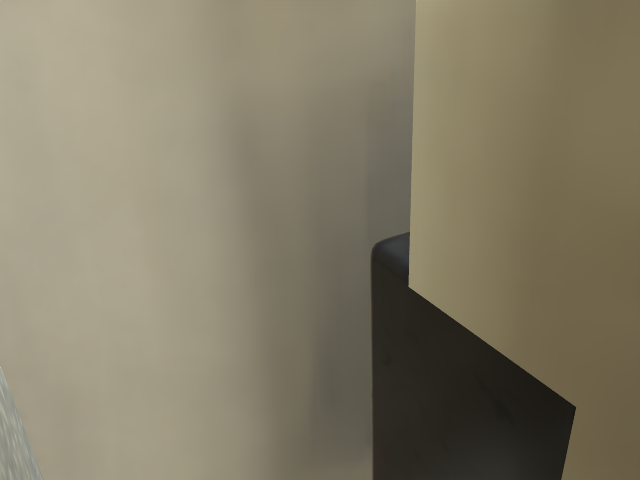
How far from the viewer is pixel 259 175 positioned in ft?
1.438

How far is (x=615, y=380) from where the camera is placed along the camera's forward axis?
0.219m

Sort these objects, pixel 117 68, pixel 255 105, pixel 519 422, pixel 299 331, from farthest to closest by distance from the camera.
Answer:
pixel 299 331 > pixel 255 105 > pixel 117 68 > pixel 519 422

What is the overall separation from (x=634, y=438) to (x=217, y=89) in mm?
322

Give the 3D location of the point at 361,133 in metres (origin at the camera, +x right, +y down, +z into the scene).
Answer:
(0.035, -0.089, 0.470)

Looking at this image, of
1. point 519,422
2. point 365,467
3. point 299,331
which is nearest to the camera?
point 519,422

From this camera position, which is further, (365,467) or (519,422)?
(365,467)

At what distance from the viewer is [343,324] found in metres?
0.543

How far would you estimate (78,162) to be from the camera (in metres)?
0.370

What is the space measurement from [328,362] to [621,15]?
0.428 metres

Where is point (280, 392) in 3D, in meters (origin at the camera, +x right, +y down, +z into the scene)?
(-0.038, 0.146, 0.536)

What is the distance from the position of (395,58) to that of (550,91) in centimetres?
26.6

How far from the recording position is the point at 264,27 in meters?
0.396

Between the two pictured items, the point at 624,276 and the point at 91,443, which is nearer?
the point at 624,276

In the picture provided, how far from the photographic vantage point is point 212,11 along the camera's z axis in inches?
14.77

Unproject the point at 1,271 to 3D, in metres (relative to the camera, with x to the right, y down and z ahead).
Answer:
(-0.211, 0.021, 0.372)

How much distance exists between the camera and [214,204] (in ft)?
1.407

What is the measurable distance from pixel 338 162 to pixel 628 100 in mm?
298

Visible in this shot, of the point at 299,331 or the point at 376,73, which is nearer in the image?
the point at 376,73

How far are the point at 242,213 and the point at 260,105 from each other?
0.085m

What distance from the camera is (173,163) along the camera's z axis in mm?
401

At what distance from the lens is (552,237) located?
0.748 feet

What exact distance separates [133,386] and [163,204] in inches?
6.13
